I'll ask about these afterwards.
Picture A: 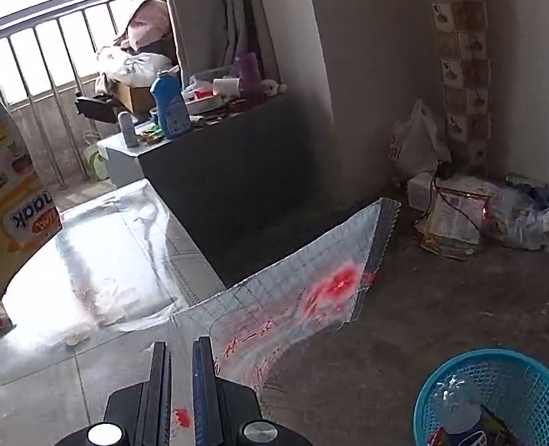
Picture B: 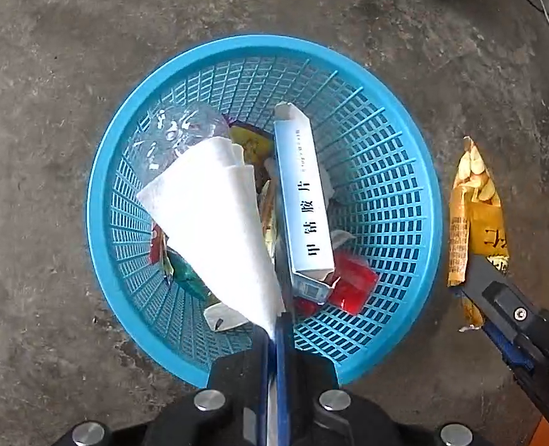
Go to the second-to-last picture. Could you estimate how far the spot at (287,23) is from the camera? about 131.4 centimetres
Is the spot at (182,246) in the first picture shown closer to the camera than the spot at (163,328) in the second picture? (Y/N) N
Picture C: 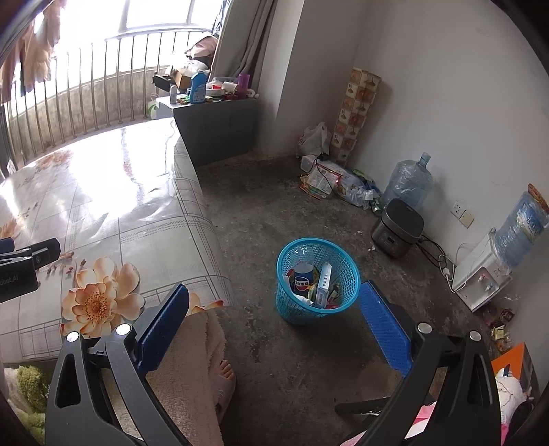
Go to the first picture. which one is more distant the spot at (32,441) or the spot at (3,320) the spot at (3,320)
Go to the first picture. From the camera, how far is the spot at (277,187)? about 142.5 centimetres
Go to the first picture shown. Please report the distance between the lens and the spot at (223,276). about 121.0 centimetres
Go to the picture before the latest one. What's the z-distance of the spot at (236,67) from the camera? about 26.4 centimetres
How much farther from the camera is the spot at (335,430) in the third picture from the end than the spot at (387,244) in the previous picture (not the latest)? 38.9 centimetres
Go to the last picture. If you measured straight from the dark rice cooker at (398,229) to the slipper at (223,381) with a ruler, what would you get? about 92.2 centimetres
